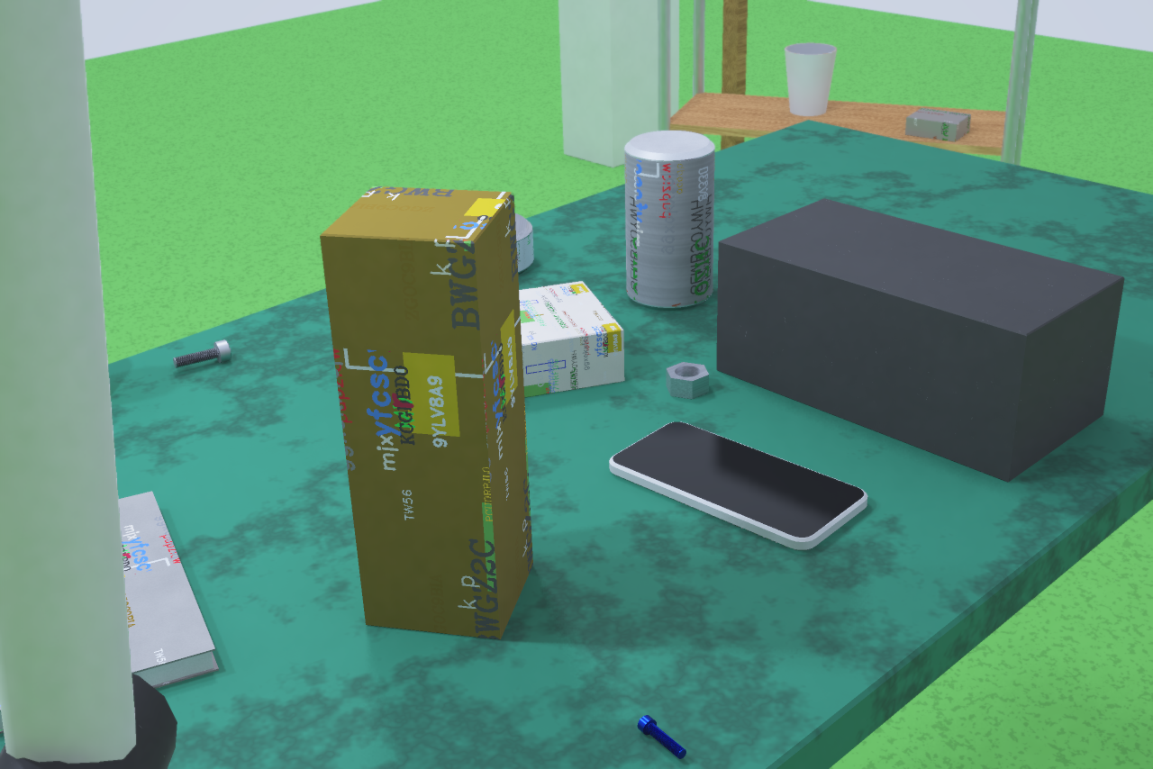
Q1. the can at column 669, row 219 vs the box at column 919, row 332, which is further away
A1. The can.

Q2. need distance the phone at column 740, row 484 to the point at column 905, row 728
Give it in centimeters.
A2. Roughly 111.0 cm.

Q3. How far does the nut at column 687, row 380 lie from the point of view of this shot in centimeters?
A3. Roughly 91.2 cm.

